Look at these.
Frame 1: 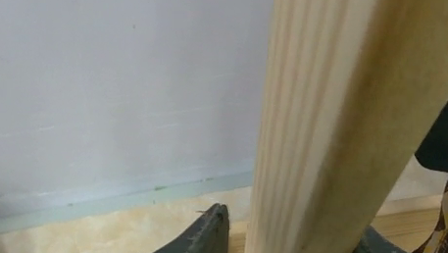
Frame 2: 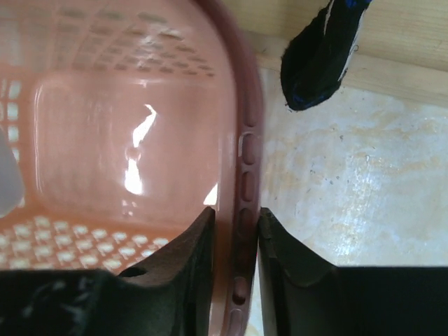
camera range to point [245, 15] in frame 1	14.8 in
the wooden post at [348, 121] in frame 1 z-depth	2.5 in
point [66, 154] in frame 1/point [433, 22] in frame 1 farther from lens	point [66, 154] in frame 1
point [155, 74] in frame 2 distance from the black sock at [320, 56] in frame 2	6.4 in
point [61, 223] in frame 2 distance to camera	12.3 in
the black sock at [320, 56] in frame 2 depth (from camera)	6.5 in
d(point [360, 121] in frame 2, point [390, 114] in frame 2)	1.0 in
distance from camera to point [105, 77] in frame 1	15.5 in
